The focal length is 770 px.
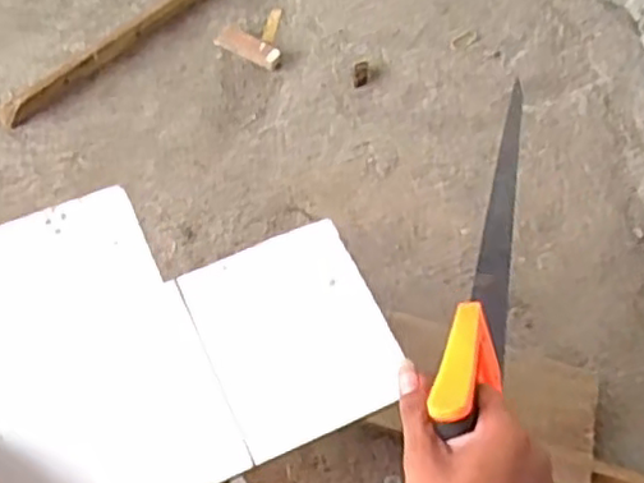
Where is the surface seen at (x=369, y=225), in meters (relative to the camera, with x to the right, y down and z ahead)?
(0.051, -0.017, 0.852)

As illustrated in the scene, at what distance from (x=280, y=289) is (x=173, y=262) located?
335 mm

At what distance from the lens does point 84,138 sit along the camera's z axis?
2.890 ft

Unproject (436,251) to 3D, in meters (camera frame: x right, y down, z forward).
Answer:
(0.122, 0.010, 0.846)

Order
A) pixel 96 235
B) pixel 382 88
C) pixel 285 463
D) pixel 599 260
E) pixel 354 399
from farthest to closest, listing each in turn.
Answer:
1. pixel 382 88
2. pixel 599 260
3. pixel 285 463
4. pixel 96 235
5. pixel 354 399

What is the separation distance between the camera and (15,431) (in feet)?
1.526

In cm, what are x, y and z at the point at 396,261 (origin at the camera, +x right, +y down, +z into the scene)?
(7.9, 2.1, 84.2)

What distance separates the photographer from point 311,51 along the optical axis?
0.967 m

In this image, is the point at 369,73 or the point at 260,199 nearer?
the point at 260,199

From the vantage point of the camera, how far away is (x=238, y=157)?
0.887 meters

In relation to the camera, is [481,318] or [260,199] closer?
[481,318]

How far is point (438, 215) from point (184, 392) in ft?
1.480

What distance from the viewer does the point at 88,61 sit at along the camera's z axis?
90.7 centimetres

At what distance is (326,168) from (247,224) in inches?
4.49

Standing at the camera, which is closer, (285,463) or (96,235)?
(96,235)

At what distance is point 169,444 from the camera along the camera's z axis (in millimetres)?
475

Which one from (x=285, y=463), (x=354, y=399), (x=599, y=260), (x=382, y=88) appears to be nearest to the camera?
(x=354, y=399)

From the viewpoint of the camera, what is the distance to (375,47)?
38.32 inches

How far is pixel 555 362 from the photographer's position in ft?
2.609

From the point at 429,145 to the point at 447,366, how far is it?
47.8 cm

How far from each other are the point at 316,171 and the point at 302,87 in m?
0.122

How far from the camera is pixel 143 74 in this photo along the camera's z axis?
0.923 metres

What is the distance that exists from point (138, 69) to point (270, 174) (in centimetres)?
21.5
